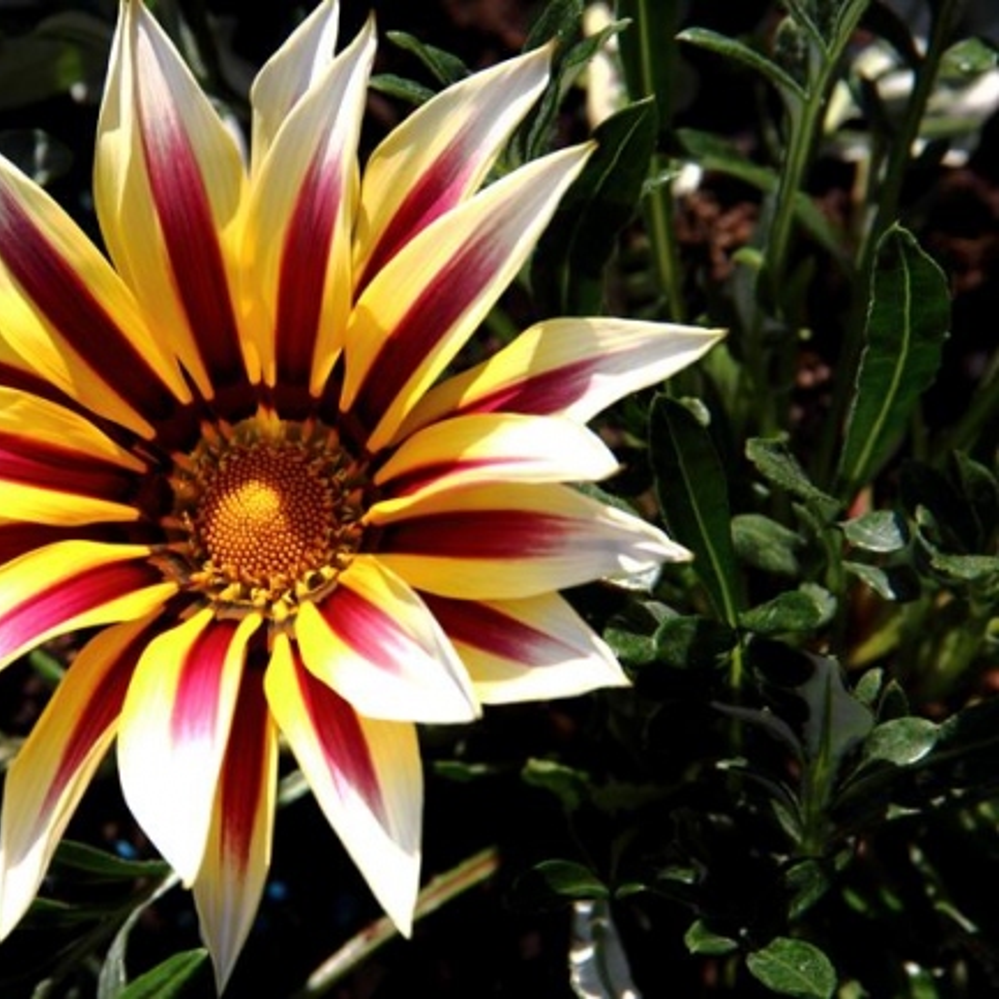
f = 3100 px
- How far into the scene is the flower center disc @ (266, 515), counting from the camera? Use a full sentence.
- The range from the camera to the flower center disc @ (266, 515) is 30.5 centimetres.
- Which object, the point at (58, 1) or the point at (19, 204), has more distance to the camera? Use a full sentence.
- Depth comparison of the point at (58, 1) and the point at (19, 204): the farther is the point at (58, 1).
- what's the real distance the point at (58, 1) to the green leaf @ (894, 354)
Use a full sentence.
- The distance separating the point at (58, 1) and the green leaf @ (894, 354) is roughly 11.2 centimetres.
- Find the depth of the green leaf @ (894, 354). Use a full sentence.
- The green leaf @ (894, 354) is at a depth of 29.1 centimetres.
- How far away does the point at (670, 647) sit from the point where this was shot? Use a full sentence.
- From the look of it, the point at (670, 647) is 28.3 centimetres from the camera.
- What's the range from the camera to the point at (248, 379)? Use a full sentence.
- The camera is separated from the point at (248, 379) by 30.0 centimetres.
